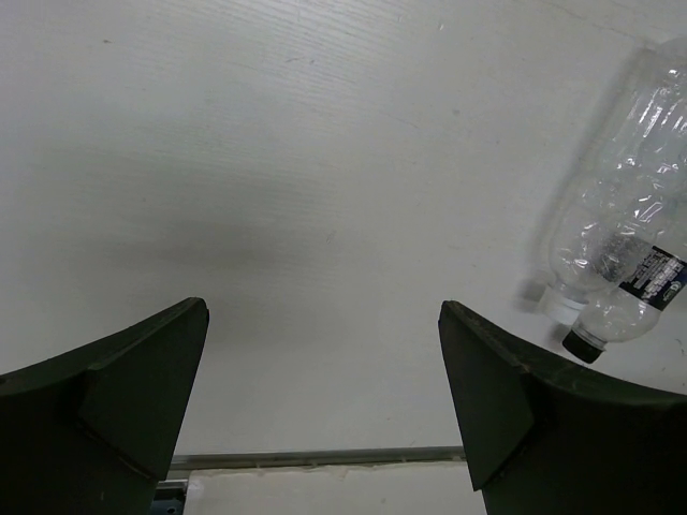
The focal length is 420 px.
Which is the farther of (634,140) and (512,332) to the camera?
(512,332)

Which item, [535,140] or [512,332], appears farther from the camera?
[512,332]

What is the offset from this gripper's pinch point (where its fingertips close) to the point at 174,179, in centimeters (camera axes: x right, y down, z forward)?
(-9.3, -6.7, 10.8)

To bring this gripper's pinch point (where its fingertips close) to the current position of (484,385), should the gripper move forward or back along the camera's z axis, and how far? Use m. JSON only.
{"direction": "back", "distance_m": 0.047}

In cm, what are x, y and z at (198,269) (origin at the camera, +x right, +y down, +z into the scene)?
(-9.3, 0.6, 28.4)

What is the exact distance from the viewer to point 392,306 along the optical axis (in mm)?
337

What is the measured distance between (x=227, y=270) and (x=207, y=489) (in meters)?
0.21

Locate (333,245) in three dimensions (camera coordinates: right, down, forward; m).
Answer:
(-0.001, -0.012, 0.302)

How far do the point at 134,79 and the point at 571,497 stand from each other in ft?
0.85

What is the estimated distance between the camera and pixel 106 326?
284 millimetres

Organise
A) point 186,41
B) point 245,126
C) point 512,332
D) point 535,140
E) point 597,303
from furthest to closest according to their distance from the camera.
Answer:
point 512,332 → point 597,303 → point 535,140 → point 245,126 → point 186,41

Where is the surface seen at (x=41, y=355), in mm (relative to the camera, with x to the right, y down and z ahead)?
(-199, 64, 281)

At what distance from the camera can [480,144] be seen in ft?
0.98

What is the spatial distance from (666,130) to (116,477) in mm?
413

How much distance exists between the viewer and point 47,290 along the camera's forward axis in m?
0.27

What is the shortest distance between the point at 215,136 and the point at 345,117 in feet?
0.27

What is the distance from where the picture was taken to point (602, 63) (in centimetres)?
29.8

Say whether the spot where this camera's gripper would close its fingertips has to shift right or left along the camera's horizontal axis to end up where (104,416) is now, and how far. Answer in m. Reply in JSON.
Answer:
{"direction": "left", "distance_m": 0.043}

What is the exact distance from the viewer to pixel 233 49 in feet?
0.78

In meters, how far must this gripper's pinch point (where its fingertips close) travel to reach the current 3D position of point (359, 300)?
0.18

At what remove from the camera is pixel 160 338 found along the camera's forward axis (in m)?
0.11

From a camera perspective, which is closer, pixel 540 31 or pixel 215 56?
pixel 215 56

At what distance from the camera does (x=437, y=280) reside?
1.107ft

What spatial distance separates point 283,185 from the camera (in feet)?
0.90

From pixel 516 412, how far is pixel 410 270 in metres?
0.25

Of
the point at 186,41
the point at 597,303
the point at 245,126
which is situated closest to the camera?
the point at 186,41

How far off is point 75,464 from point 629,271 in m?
0.39
